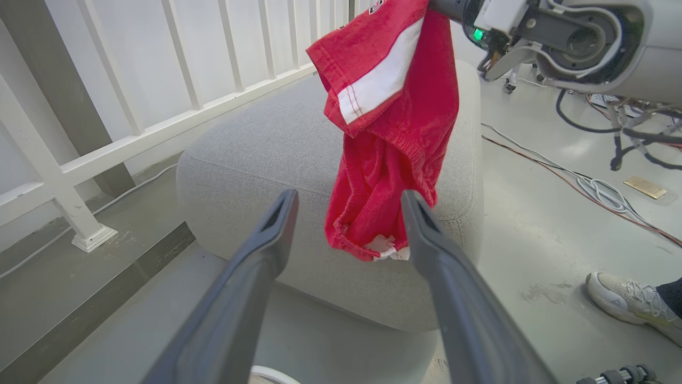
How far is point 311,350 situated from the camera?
19.31 inches

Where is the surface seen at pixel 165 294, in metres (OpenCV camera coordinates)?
(-0.390, 0.244, 0.566)

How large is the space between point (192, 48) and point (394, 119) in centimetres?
100.1

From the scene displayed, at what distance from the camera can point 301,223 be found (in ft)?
1.24

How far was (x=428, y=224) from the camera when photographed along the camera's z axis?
0.09 meters

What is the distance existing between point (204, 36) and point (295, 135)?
82.5 cm

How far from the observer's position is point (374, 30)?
0.23 metres

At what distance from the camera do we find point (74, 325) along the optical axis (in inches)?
17.99

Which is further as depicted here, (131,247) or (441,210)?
(131,247)

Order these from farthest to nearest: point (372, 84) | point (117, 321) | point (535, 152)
point (535, 152)
point (117, 321)
point (372, 84)

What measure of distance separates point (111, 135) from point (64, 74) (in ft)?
0.61

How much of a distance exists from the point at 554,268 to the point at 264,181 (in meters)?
0.76

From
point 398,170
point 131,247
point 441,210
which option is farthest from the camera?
point 131,247

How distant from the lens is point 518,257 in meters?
0.69

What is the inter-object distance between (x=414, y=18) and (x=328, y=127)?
0.26m

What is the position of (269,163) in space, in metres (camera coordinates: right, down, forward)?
(-0.112, -0.032, 0.407)

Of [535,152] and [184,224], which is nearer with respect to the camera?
[184,224]

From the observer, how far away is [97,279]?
50.9 centimetres

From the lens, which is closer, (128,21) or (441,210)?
(441,210)

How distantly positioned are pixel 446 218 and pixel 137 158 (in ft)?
3.04

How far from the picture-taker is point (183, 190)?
18.21 inches

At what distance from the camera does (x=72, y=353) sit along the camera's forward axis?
0.46 meters

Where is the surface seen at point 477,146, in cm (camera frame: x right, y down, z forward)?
(26.3, -7.3, 49.9)
